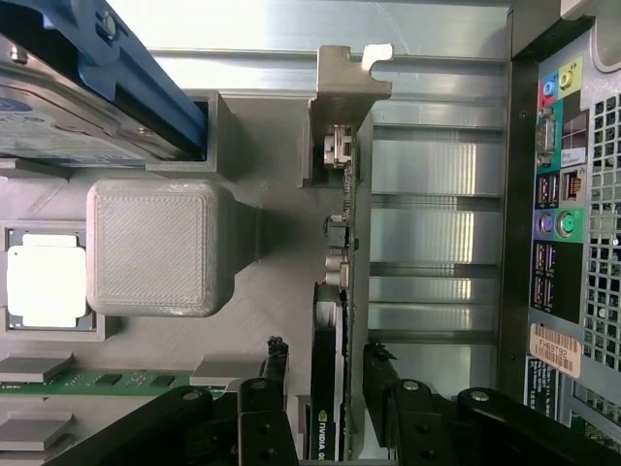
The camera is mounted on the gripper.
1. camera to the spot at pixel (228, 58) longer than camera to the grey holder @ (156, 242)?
yes
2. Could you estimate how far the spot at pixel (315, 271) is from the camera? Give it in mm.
It's 219 mm away.
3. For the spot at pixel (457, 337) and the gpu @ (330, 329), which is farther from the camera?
The spot at pixel (457, 337).
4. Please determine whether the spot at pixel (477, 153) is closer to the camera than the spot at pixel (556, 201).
no
